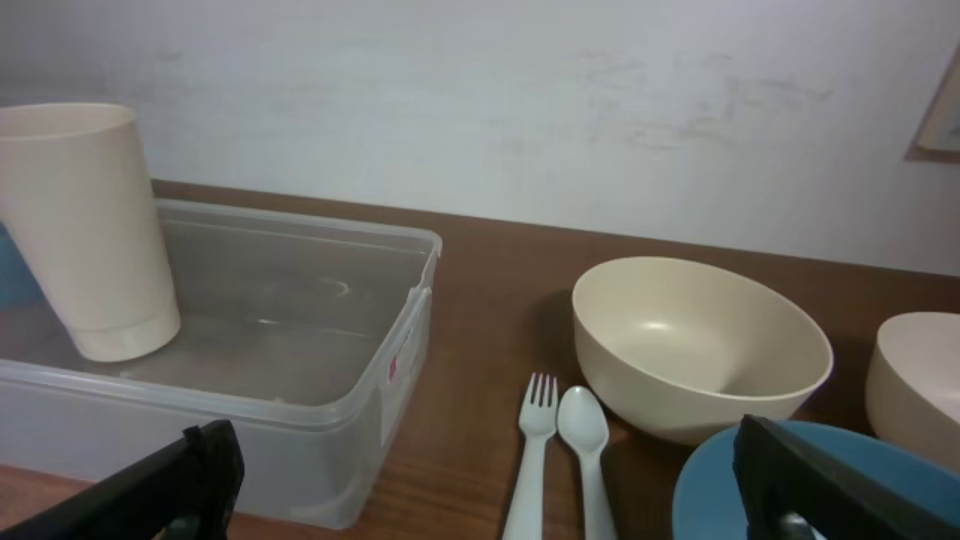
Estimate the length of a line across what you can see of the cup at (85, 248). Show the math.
Physical size ≈ 18.1 cm
Endpoints: (54, 104), (110, 361)
Size in pixels = √((110 − 54)² + (361 − 104)²) = 263 px
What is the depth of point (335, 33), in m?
0.566
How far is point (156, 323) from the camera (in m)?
0.375
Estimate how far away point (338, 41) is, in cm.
56.9
